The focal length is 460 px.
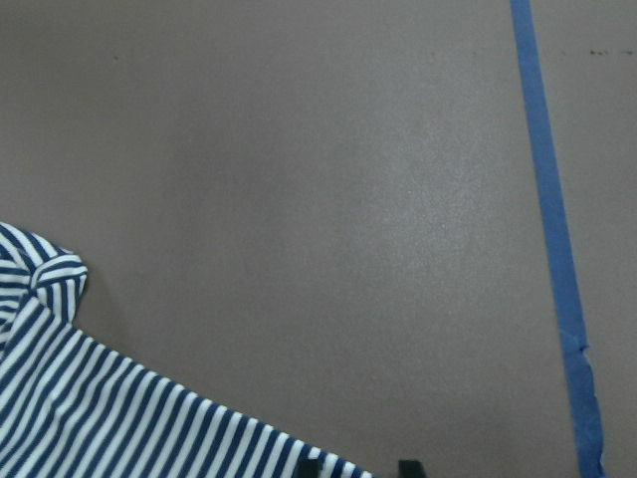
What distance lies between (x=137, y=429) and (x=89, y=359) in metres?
0.034

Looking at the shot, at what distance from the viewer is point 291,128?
22.3 cm

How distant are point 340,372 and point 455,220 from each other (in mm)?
81

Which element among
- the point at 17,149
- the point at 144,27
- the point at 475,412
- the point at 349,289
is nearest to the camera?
the point at 475,412

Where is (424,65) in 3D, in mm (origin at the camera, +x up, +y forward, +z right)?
(88, 234, 53)

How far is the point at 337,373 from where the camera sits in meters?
0.175

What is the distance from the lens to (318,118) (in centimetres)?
22.5

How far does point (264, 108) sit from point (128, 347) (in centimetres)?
12.7

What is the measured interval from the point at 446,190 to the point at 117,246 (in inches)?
5.80

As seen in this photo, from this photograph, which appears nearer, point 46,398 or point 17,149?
point 46,398

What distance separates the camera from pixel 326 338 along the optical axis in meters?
0.181

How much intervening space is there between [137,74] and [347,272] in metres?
0.157

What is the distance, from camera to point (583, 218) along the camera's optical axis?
7.69 inches

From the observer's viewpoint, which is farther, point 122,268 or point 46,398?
point 122,268

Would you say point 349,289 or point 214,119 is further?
point 214,119

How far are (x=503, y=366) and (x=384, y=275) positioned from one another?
5.6cm

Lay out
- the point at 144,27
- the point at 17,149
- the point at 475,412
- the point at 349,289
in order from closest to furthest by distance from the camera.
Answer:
the point at 475,412, the point at 349,289, the point at 17,149, the point at 144,27

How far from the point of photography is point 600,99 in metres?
0.220

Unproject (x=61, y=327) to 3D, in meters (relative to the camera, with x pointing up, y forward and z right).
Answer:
(-0.035, 0.182, -0.102)

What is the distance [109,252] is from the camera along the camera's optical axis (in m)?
0.202

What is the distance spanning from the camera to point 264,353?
0.180m

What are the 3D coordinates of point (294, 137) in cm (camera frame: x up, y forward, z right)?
(4.8, 22.1, -1.2)

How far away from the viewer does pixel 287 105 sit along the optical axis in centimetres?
22.9
